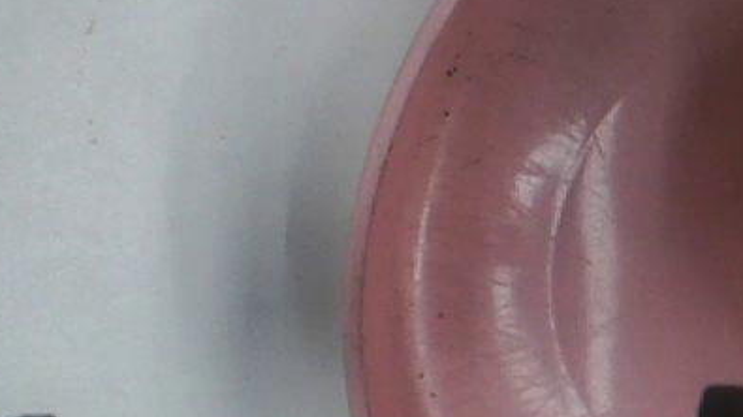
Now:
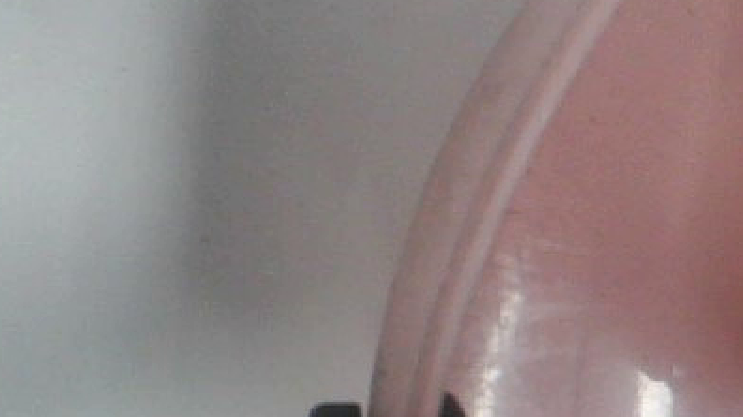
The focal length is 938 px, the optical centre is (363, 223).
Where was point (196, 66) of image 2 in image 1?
[282, 131]
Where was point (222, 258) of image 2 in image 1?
[313, 294]
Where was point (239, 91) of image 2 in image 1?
[321, 149]
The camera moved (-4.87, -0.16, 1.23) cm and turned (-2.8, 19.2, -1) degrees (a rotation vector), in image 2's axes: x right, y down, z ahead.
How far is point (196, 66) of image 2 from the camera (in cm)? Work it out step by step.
Match in image 1: (282, 131)
Lens distortion: small
With the camera's turn undone = (282, 131) rotated by (2.8, -19.2, 1) degrees = (-57, 69)
Parallax in x = -57 - 196 = -253 px
Pixels from centre = -57 - 363 = -420 px
Depth = (focal length · move right - pixels from centre · move ahead) / parallax = (938 · (-4.87) - (-420) · 1.23) / (-253) = (-4568.06 - (-516.6)) / (-253) = -4051.46 / (-253) = 16.0 cm
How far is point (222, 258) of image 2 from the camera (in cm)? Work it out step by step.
Match in image 1: (313, 294)
Lens distortion: small
With the camera's turn undone = (313, 294) rotated by (2.8, -19.2, 1) degrees = (-21, 248)
Parallax in x = -21 - 222 = -243 px
Pixels from centre = -21 - 363 = -384 px
Depth = (focal length · move right - pixels from centre · move ahead) / parallax = (938 · (-4.87) - (-384) · 1.23) / (-243) = (-4568.06 - (-472.32)) / (-243) = -4095.74 / (-243) = 16.9 cm
